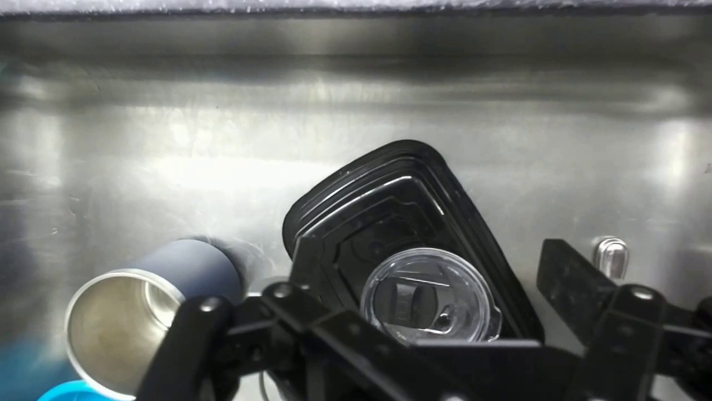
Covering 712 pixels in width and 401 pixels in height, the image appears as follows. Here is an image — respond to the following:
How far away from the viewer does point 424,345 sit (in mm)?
92

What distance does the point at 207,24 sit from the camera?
0.669 ft

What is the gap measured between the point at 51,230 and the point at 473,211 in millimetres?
368

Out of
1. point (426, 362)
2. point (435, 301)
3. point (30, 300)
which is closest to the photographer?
point (426, 362)

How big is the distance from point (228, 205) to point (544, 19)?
27.2 centimetres

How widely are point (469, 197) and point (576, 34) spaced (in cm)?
13.9

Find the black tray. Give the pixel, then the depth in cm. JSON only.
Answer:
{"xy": [383, 216], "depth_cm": 29.4}

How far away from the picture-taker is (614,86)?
0.951 feet

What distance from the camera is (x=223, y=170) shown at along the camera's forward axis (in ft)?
1.145

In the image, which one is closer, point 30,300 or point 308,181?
point 308,181

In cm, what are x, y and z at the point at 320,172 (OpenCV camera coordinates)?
(-2.9, -2.5, 34.2)

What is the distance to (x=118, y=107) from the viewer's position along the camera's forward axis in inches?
13.70

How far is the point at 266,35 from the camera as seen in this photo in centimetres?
23.1

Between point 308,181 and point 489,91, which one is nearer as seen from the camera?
point 489,91

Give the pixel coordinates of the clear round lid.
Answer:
(433,294)

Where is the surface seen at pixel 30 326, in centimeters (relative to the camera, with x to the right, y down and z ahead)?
(-29.7, 11.3, 37.4)

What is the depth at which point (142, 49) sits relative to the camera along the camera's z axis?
292mm

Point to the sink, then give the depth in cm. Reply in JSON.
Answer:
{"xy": [167, 123], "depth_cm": 34.6}

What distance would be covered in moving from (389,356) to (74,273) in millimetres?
393

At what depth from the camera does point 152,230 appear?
361 mm
